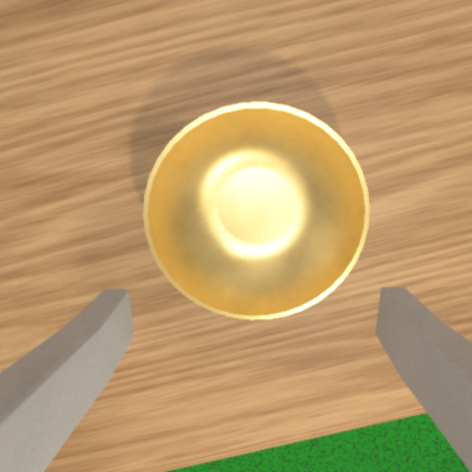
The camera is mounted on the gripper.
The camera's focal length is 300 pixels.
(1) to reach the spot at pixel (215, 29) the gripper should move how much each direction in its frame
(A) right: 2.7 cm, up: 12.3 cm and forward: 14.9 cm (B) left: 2.7 cm, down: 12.3 cm and forward: 14.9 cm (C) left: 2.7 cm, up: 12.3 cm and forward: 14.9 cm (D) right: 2.7 cm, down: 12.3 cm and forward: 14.9 cm
Solution: C
(2) Tell me the gap between the fingertips and the spot at pixel (81, 167).
(A) 4.5 cm (B) 9.4 cm (C) 19.8 cm (D) 41.7 cm
Solution: C
(3) Is the bowl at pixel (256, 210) within a radius of 8 cm around the gripper fingertips?
(A) Yes (B) No
Solution: B
